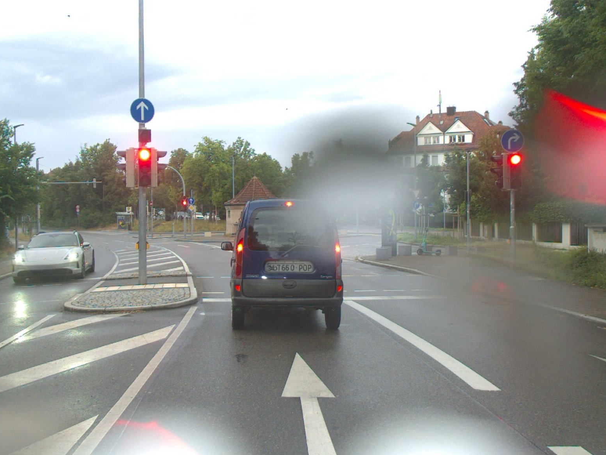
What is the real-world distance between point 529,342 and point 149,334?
517cm

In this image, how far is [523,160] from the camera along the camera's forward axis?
41.1 meters

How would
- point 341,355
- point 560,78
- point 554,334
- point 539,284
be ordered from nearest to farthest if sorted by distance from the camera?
1. point 341,355
2. point 554,334
3. point 539,284
4. point 560,78

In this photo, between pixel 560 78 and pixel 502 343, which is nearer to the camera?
pixel 502 343

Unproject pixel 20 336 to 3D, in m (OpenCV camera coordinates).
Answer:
(-4.01, 1.47, 8.89)

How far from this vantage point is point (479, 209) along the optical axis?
49961mm

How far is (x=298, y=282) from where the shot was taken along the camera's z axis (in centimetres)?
875

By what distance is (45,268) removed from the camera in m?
17.8

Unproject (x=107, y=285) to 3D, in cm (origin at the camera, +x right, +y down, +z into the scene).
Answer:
(-500, 141, 1606)

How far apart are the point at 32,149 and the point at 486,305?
35854 millimetres

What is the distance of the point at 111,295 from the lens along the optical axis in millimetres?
12693

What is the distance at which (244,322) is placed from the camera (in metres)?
8.97

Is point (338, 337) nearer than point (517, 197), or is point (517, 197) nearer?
point (338, 337)

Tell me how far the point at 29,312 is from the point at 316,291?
6035 mm

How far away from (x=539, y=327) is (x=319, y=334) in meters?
3.47

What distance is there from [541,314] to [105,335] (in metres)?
7.16

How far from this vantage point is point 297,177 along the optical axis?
79.8m

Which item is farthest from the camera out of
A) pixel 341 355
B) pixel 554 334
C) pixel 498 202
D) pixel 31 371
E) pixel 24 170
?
pixel 498 202

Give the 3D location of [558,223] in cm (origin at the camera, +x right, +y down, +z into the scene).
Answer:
(1594, -21, 3973)

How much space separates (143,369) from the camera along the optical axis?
6664 mm

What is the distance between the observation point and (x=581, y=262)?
55.5ft

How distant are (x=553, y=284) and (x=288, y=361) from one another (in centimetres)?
873

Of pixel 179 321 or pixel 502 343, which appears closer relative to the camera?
pixel 502 343
